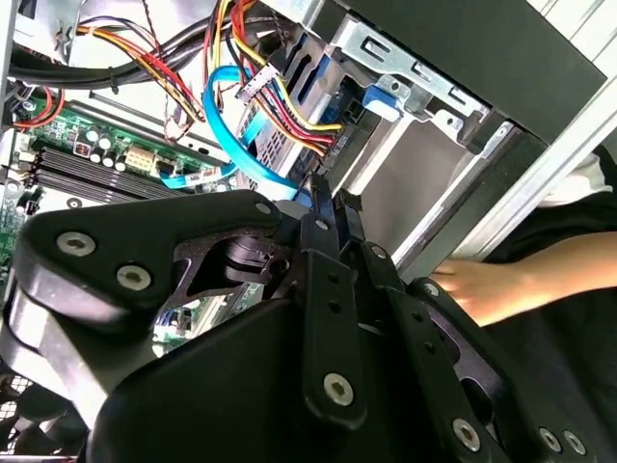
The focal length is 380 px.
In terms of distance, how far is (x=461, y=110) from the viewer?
172 mm

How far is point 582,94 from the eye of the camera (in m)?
0.174

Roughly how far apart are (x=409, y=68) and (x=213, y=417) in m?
0.146

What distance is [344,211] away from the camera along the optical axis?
14.7 centimetres

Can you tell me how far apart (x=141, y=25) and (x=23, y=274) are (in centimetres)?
25.6

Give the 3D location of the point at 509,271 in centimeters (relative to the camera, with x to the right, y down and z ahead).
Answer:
(25.7, 5.4, 48.1)

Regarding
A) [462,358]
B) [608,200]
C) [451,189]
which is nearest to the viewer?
[462,358]

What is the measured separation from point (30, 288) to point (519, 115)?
0.192m

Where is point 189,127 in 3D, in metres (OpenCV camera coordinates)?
(-0.094, -0.081, 0.303)

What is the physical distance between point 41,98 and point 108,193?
0.083 m

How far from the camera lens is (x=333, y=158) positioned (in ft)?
0.597

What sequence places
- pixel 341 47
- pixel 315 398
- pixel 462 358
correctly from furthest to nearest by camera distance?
pixel 341 47
pixel 462 358
pixel 315 398

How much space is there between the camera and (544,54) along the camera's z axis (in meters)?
0.158

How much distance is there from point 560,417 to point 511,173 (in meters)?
0.135

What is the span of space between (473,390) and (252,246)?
0.071 metres

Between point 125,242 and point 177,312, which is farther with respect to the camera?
point 177,312

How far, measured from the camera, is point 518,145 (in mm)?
184

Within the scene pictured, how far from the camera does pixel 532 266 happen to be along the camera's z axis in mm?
483

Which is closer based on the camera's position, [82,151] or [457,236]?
[457,236]

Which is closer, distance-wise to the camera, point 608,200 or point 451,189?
point 451,189

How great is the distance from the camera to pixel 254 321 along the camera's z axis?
0.261 feet

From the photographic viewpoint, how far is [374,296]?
0.348ft

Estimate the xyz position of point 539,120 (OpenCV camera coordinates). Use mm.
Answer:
(109, -51, 177)
